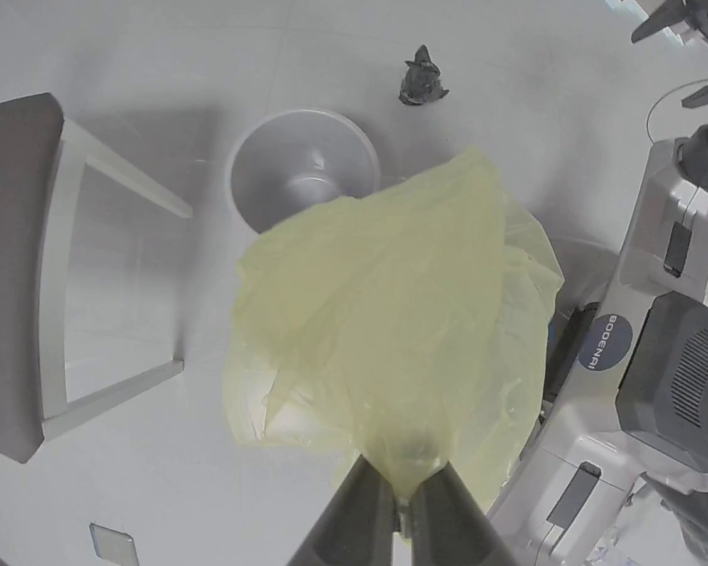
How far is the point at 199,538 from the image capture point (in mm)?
647

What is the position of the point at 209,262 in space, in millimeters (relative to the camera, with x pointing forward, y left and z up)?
(675, 310, 42)

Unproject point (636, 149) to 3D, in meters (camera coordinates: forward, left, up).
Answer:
(0.805, -0.949, 0.456)

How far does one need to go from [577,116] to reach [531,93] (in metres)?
0.17

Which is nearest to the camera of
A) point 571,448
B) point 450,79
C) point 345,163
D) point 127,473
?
point 571,448

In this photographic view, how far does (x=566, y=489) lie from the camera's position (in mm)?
289

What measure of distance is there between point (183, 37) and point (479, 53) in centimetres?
81.5

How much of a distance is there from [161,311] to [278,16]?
0.79 m

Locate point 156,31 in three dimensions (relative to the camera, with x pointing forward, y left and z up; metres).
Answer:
(0.671, 0.555, 0.663)

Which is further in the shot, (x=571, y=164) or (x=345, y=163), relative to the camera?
(x=571, y=164)

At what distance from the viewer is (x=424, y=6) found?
749 mm

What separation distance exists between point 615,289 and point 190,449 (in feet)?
2.80

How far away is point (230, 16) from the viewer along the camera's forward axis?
69.1 cm

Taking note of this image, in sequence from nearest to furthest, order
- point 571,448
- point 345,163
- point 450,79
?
point 571,448
point 345,163
point 450,79

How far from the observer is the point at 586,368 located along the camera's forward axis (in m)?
0.32

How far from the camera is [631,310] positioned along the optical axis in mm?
299

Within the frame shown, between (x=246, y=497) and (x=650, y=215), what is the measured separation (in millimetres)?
948

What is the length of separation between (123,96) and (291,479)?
1.00m

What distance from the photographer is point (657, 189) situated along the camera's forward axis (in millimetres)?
342

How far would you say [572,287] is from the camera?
501 mm

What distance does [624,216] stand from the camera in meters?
0.79

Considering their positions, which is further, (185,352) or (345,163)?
(185,352)

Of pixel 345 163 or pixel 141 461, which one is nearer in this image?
pixel 345 163
